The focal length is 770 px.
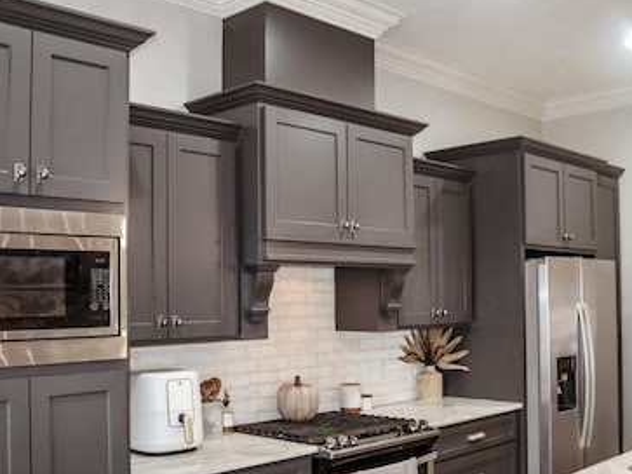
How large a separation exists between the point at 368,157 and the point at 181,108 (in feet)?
3.05

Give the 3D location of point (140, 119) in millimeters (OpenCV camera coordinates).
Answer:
(-693, -462, 3078)

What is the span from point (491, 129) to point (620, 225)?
119 centimetres

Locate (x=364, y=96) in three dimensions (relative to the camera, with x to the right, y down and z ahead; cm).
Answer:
(25, -72, 400)

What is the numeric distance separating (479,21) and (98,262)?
267 centimetres

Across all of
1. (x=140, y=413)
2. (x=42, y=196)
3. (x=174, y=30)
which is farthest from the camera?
(x=174, y=30)

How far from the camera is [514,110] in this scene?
579cm

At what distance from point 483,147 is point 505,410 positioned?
1.58 m

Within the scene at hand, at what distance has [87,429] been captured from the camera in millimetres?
2450

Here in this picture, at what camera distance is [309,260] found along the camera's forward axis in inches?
137

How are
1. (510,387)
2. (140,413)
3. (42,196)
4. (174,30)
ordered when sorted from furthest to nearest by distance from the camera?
(510,387), (174,30), (140,413), (42,196)

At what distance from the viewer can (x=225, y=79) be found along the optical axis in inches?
148

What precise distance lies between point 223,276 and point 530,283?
79.6 inches

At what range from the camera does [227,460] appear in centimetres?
290

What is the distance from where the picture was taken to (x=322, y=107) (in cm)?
360

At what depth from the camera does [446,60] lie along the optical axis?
194 inches

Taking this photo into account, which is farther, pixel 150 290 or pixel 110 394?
pixel 150 290

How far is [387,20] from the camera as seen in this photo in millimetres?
4095

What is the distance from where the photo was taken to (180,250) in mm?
3181

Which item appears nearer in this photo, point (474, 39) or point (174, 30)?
point (174, 30)

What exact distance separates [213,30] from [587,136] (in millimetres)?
3308

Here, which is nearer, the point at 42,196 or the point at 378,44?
the point at 42,196

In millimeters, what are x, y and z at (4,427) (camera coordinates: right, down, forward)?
(-926, 567, 2277)
